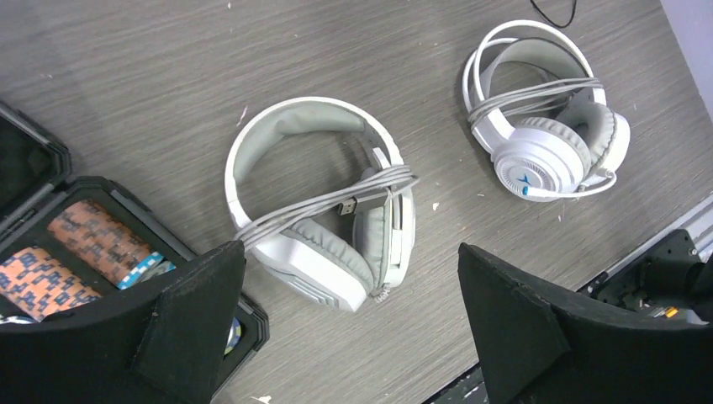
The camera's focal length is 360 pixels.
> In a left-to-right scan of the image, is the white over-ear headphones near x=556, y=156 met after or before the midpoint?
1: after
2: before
1
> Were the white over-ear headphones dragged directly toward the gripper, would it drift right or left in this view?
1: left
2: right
1
